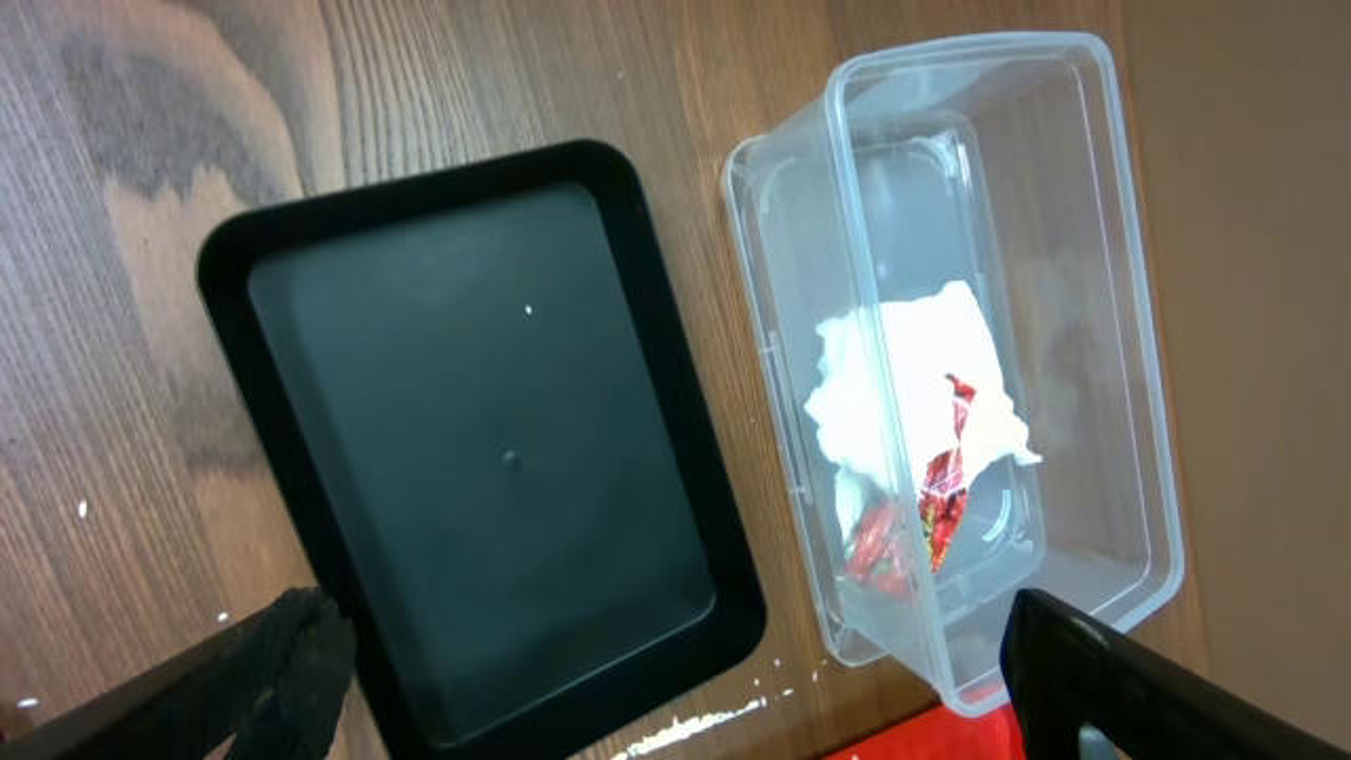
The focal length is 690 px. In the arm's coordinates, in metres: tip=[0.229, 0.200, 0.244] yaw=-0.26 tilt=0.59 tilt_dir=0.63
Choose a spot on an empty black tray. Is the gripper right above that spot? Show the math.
Empty black tray: pixel (488, 425)
Spot straight below the gripper: (466, 446)
Offset right in the picture ≈ 0.011 m
Offset up in the picture ≈ 0.010 m
Picture right, in the arm's axes = (cos(yaw), sin(yaw)) = (cos(-0.26), sin(-0.26)) = (0.966, -0.257)
Picture up, in the arm's axes = (-sin(yaw), cos(yaw)) = (0.257, 0.966)
Move = offset right * picture right + offset up * picture up = 0.011 * (0.966, -0.257) + 0.010 * (0.257, 0.966) = (0.013, 0.007) m
New position = tip + move = (0.229, 0.200) + (0.013, 0.007) = (0.242, 0.207) m
Length of the move = sqrt(0.013^2 + 0.007^2) = 0.015 m
Lined up (within 0.02 m)? 0.015 < 0.02, so yes
